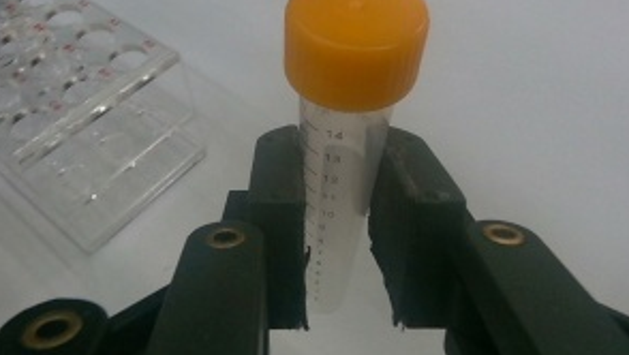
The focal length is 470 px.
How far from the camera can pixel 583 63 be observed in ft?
0.991

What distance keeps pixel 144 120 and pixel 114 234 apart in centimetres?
5.9

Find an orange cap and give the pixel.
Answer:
(354, 43)

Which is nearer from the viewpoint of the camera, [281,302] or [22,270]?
[281,302]

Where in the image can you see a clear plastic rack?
[75, 116]

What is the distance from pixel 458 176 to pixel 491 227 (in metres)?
0.181

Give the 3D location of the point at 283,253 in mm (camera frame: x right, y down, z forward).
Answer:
(-5, 12, 77)

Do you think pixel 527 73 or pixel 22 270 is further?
pixel 527 73

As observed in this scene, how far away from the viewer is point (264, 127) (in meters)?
0.268

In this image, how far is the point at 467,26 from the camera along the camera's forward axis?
32.2cm

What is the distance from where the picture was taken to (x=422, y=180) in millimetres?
81

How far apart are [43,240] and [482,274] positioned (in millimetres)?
222

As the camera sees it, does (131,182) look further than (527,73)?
No

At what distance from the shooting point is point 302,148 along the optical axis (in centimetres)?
8.5

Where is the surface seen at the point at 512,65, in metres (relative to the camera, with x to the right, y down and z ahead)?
(0.127, -0.072, 0.301)

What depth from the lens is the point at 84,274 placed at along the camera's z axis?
21.5 centimetres

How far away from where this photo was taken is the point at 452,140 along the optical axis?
264mm

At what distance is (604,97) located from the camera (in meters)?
0.285

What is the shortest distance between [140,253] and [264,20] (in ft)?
0.609
